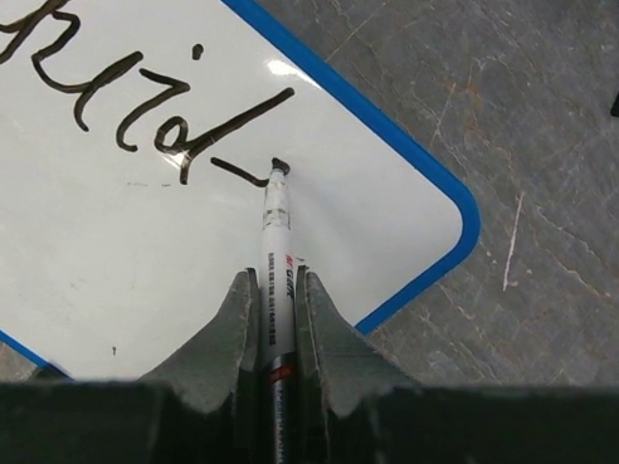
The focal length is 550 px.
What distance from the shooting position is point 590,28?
15.61 inches

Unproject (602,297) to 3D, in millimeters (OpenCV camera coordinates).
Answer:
(211, 47, 400)

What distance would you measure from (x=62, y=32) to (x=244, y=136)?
70 millimetres

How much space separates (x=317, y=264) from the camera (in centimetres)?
20.9

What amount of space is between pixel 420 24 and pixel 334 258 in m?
0.222

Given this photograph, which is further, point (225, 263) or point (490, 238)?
point (490, 238)

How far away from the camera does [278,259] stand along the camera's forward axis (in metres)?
0.141

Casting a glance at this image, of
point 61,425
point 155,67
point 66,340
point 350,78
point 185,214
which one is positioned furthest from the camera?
point 350,78

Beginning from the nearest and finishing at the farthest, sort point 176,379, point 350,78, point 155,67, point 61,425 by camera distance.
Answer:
1. point 61,425
2. point 176,379
3. point 155,67
4. point 350,78

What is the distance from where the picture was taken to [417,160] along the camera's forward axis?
0.592 feet

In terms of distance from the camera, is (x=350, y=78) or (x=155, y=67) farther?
(x=350, y=78)

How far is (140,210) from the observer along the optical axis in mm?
211

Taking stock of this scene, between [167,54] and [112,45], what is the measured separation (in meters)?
0.020

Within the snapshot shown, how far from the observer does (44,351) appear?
0.266 m

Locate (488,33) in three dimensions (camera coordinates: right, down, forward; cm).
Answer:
(12.2, -13.6, 37.3)

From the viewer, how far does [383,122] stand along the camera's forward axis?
0.177m

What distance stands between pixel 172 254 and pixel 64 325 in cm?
7.8

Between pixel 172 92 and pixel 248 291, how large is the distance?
0.093m

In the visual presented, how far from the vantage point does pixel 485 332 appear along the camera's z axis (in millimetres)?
374

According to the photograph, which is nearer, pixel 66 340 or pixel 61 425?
pixel 61 425

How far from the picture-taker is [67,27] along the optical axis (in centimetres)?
17.7

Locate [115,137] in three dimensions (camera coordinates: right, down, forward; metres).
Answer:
(-0.071, -0.035, 0.196)

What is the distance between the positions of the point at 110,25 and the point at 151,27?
0.048 feet
